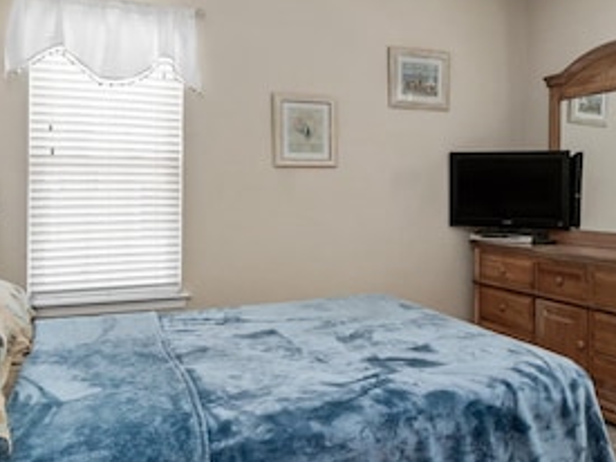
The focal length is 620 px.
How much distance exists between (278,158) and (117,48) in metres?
1.08

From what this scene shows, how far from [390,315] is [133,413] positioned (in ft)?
4.47

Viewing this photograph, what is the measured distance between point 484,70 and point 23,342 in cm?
350

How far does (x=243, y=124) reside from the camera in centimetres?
393

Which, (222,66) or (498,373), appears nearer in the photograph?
(498,373)

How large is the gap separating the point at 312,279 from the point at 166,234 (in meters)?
0.93

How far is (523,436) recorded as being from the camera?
5.80 ft

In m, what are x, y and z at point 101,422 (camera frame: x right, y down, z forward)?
(-0.46, 0.45, 1.60)

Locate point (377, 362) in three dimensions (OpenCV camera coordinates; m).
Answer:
(0.24, 0.43, 2.06)

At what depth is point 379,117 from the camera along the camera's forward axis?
13.8ft

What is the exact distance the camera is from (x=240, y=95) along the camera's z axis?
3912 millimetres

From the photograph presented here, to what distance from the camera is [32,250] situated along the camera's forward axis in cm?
368

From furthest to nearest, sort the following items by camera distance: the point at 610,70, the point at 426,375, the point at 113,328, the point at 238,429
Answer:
1. the point at 610,70
2. the point at 113,328
3. the point at 426,375
4. the point at 238,429

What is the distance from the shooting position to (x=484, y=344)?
7.14ft

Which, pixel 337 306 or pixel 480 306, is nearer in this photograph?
pixel 337 306

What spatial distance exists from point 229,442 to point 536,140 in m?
3.61

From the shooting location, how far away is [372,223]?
4.22 metres

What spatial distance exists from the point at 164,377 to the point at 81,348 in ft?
1.77

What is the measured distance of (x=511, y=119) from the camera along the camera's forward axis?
15.0 ft

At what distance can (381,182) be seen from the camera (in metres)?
4.23

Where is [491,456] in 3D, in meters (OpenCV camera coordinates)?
(0.53, 0.64, 1.74)

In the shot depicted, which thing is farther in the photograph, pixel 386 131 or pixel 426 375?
pixel 386 131

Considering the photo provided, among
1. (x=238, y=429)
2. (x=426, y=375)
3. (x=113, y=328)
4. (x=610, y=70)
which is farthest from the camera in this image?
(x=610, y=70)
